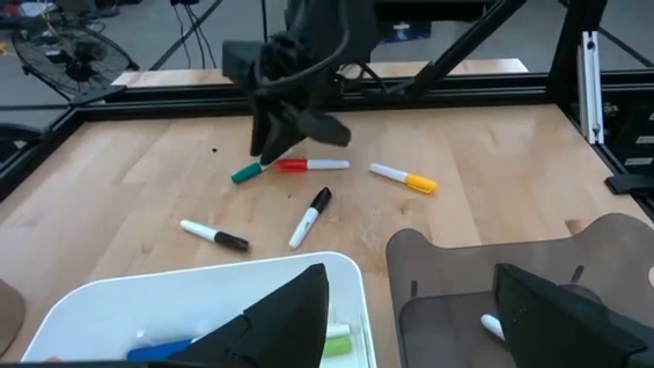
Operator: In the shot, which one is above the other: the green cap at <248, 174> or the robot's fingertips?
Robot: In the shot, the green cap at <248, 174> is above the robot's fingertips.
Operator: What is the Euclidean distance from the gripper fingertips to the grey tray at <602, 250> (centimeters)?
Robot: It measures 25.0 centimeters.
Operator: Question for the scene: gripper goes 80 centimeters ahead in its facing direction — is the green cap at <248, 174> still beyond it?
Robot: No
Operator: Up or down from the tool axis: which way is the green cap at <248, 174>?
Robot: Move down.
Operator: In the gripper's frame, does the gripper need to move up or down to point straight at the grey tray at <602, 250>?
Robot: Move down.
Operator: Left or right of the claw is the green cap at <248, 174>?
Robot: That's left.
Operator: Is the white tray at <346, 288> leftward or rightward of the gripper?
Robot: Pretty sure it's left.
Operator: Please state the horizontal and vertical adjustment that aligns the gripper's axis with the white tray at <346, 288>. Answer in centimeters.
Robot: Shift 3.0 centimeters left and 8.7 centimeters down.
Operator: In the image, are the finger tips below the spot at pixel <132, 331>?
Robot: No.
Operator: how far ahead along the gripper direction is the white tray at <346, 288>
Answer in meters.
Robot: 0.135 meters forward.
